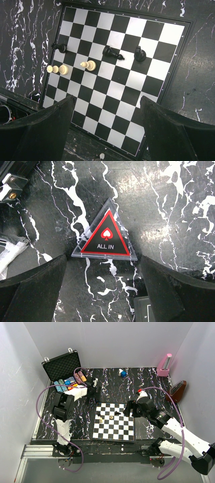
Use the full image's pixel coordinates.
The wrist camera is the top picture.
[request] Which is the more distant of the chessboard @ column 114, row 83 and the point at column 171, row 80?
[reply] the chessboard @ column 114, row 83
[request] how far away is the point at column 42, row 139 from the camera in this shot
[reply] 7.8cm
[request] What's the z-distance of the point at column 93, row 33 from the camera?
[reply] 31.3cm
